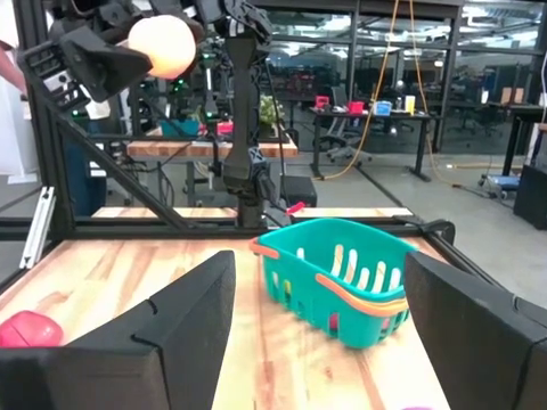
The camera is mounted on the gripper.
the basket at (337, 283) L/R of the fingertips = right
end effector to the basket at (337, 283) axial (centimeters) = 28.0
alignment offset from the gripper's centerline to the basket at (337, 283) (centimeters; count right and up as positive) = (3.7, -18.6)
